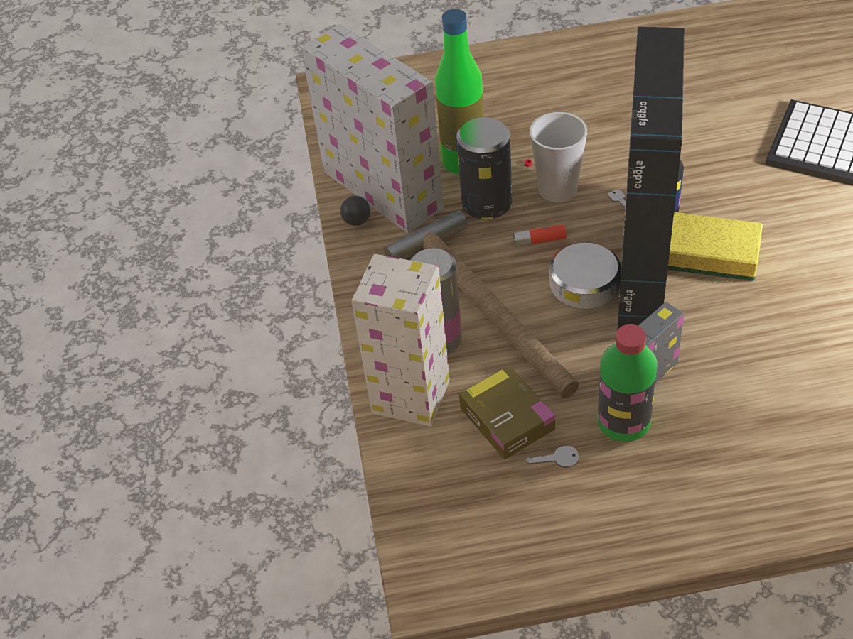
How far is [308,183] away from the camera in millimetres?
2658

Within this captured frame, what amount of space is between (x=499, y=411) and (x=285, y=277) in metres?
1.227

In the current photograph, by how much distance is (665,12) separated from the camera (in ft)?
5.977

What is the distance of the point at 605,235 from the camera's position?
5.001 ft

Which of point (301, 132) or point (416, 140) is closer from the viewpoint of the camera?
point (416, 140)

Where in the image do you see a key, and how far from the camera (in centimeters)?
(618, 197), 156.3 centimeters

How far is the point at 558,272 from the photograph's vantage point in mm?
1440

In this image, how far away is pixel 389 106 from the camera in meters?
1.401

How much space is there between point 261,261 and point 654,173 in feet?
4.614

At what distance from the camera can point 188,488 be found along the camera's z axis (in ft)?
7.057

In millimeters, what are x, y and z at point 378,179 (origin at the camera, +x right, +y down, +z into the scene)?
(-61, -177, 1529)

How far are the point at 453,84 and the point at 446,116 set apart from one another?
5.3 centimetres

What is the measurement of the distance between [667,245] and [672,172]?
105 millimetres

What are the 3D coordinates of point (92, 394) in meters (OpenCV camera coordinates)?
(-0.641, 0.144, 2.310)

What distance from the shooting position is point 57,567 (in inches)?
81.29

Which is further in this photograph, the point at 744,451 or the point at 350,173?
the point at 350,173

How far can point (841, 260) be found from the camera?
1.467 metres

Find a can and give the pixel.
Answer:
(485, 167)

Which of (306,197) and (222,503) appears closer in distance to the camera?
(222,503)
